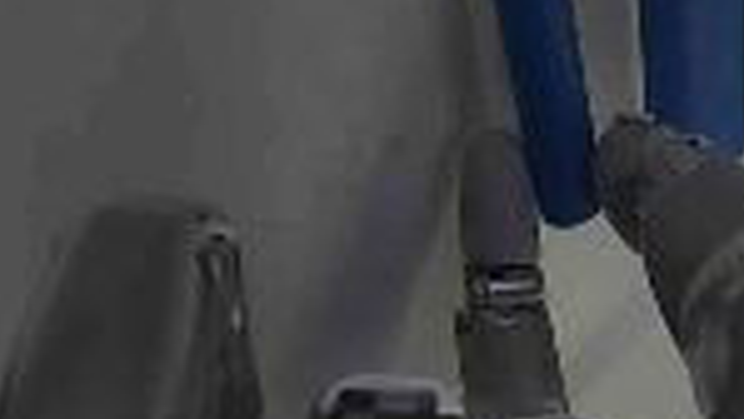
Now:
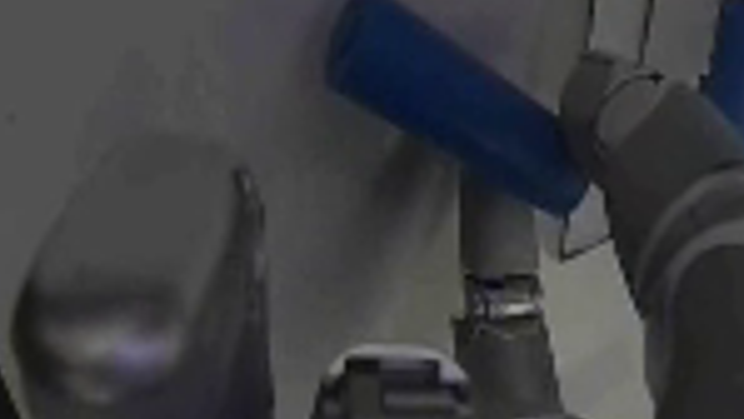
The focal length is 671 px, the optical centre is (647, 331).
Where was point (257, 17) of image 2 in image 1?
[172, 52]
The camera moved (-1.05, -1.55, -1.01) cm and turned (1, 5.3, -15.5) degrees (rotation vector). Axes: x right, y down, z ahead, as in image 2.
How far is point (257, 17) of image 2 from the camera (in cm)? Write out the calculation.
Same point in image 1: (172, 52)
Lens distortion: too large to triangulate
Depth ≈ 9.8 cm
